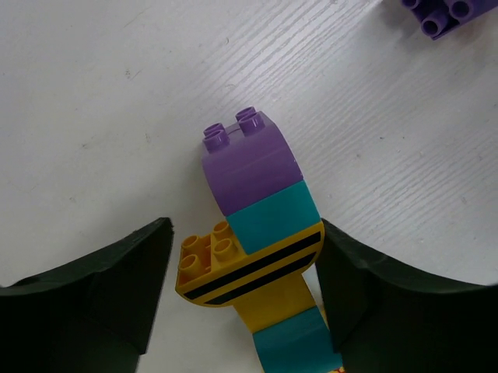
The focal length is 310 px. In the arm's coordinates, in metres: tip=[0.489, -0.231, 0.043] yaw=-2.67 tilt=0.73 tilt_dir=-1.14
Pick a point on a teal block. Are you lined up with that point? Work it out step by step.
Teal block: at (285, 213)
Where the gripper would land if lowered straight down: (239, 223)
Gap right in the image: about 0.017 m
Gap up in the image: about 0.014 m
Image right, in the arm's axes = (cos(yaw), sin(yaw)) = (cos(-2.67), sin(-2.67)) = (-0.891, -0.454)
Image up, in the arm's axes = (-sin(yaw), cos(yaw)) = (0.454, -0.891)
Move = gap right * image right + gap up * image up = 0.017 * (-0.891, -0.454) + 0.014 * (0.454, -0.891) = (-0.009, -0.020) m
New position = tip + move = (0.489, -0.231) + (-0.009, -0.020) = (0.480, -0.251) m
Length of the move = sqrt((-0.009)^2 + (-0.020)^2) = 0.022 m
Lined up (within 0.02 m)? 0.022 >= 0.02, so no
